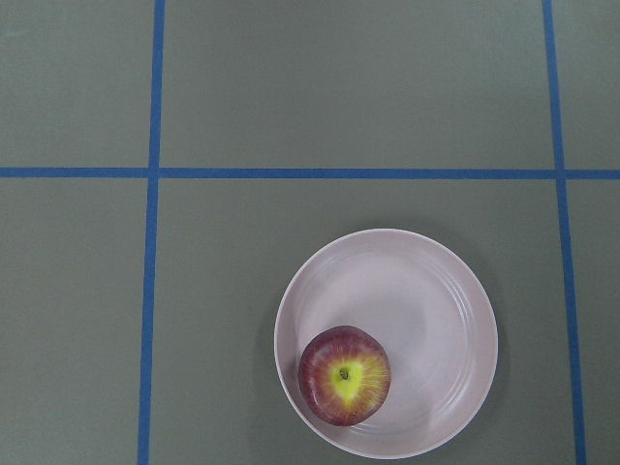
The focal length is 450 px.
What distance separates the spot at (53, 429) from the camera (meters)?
0.405 m from the camera.
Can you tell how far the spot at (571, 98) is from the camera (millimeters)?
459 mm or so.
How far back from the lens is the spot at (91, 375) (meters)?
Roughly 0.412 m.
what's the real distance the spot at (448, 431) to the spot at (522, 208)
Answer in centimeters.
Looks like 22.3 cm.
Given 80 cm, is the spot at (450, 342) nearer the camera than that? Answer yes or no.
yes
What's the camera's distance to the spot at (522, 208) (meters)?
0.444 m.
